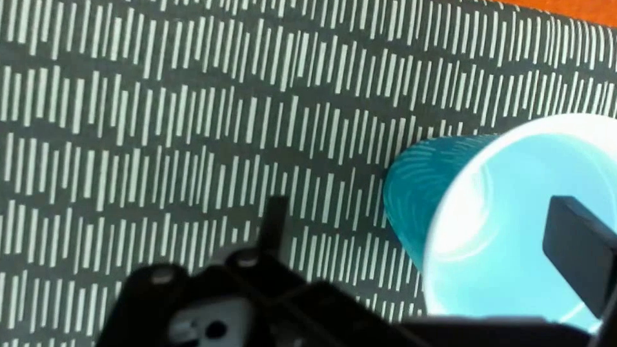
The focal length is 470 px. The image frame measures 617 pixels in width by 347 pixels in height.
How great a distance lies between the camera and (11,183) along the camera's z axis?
0.235m

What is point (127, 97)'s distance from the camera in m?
0.236

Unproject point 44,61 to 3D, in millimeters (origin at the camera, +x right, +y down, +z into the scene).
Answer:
(-124, -53, 228)

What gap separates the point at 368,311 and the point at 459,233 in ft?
0.635

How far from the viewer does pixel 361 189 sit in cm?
26.3

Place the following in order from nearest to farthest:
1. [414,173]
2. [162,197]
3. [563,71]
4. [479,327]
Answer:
[479,327], [414,173], [162,197], [563,71]

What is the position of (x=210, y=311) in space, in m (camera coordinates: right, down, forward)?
(-0.023, 0.032, 0.113)

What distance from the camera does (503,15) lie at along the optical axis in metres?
0.263

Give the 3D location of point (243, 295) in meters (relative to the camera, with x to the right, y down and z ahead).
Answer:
(-0.014, 0.027, 0.106)

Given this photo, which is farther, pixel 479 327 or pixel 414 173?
pixel 414 173

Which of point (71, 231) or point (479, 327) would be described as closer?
point (479, 327)

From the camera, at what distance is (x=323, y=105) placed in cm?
25.2

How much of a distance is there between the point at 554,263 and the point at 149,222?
0.188 meters

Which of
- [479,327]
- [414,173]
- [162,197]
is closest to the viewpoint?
[479,327]

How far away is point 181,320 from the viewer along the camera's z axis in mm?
102

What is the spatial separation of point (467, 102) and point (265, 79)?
0.376 ft

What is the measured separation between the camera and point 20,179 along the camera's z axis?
235mm

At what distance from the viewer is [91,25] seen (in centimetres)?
22.8

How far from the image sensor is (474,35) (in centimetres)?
26.0

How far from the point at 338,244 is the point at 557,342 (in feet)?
0.589

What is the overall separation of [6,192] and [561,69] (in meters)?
0.305

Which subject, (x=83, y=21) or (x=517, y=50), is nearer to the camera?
(x=83, y=21)

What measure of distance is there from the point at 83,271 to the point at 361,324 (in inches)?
8.01
